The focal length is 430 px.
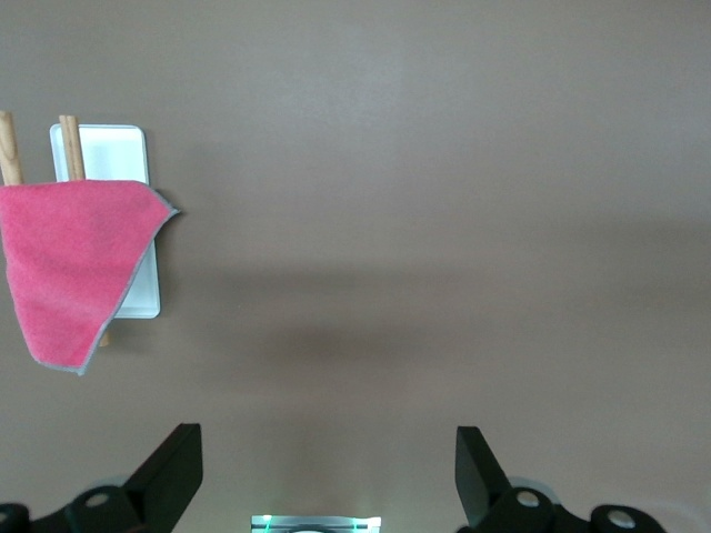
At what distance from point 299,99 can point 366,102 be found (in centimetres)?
8.0

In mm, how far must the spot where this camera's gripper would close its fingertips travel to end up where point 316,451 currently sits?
502

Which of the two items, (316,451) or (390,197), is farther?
(316,451)

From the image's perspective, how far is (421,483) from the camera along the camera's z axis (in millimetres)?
641

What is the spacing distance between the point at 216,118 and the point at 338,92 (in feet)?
0.49

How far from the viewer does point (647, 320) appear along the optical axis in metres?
0.59

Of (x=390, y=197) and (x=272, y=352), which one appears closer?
(x=390, y=197)

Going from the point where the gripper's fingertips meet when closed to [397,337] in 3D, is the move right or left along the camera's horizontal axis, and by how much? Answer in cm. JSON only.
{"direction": "right", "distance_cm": 6.2}

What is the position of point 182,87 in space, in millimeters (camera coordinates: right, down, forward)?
(-208, -218, 505)

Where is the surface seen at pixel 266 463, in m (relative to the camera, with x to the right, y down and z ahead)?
(-0.135, 0.280, 0.624)

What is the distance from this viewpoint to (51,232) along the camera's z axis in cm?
41.6

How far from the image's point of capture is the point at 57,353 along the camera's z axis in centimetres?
44.5

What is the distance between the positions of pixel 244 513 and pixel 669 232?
0.72 meters

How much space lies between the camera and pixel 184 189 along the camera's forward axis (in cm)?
53.2

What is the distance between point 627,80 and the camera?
0.52 m

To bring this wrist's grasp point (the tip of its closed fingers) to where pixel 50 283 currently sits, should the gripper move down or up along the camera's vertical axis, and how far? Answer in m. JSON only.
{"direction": "up", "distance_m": 0.050}

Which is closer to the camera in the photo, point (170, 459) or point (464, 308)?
point (170, 459)

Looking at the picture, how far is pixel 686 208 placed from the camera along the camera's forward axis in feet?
1.83

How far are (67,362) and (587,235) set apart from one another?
24.95 inches

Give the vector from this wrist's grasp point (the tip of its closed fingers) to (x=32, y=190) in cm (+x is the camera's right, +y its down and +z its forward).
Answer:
(-29.7, -13.8, 23.7)

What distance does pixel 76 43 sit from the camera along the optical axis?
0.49 meters

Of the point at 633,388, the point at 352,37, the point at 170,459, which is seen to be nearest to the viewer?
the point at 170,459

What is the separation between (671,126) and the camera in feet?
1.75

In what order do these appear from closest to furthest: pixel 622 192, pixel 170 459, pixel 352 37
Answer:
pixel 170 459 < pixel 352 37 < pixel 622 192

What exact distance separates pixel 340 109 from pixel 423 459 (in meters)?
0.50

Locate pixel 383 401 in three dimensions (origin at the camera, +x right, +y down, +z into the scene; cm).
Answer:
(3.5, 18.4, 60.7)

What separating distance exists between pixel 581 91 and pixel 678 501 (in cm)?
63.3
